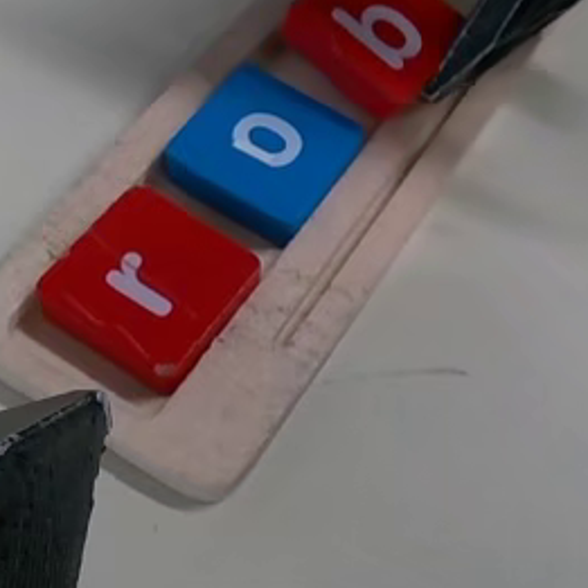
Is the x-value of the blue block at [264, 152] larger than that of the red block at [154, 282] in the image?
yes
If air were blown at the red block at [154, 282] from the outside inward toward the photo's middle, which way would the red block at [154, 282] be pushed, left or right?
right
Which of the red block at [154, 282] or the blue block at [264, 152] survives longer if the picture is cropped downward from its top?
the red block
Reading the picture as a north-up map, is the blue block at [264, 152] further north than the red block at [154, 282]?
yes
